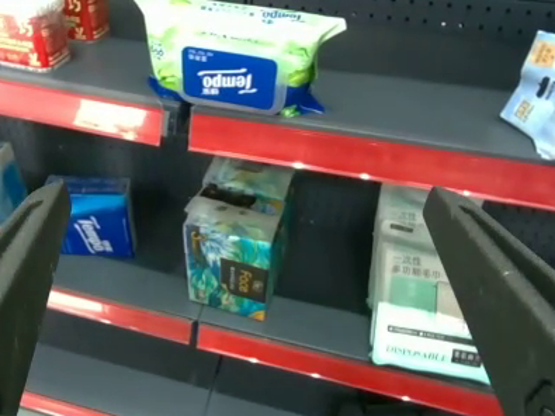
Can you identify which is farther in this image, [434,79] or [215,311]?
[215,311]

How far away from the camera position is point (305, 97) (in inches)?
19.52

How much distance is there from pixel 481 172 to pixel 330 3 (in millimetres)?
349

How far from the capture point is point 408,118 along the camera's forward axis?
504 mm

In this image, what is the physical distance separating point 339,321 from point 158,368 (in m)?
0.49

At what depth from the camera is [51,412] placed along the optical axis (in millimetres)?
966

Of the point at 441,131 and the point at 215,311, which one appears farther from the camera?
the point at 215,311

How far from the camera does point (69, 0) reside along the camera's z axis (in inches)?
21.49

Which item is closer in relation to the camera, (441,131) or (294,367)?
(441,131)

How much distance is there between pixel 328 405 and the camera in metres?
1.03

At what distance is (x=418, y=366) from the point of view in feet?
2.31

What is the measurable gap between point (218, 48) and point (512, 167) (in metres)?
0.30

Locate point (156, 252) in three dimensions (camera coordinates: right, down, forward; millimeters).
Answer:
(-227, 84, 851)

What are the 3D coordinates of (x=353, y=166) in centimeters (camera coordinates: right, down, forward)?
(7.4, -4.1, 48.3)

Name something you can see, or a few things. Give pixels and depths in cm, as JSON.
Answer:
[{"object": "teal box", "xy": [238, 242], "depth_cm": 64.8}, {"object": "blue pack", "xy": [97, 221], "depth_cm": 76.6}]

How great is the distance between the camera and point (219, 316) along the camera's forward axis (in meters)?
0.75

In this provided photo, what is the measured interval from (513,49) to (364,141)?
323 mm

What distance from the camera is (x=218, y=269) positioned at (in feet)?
2.28
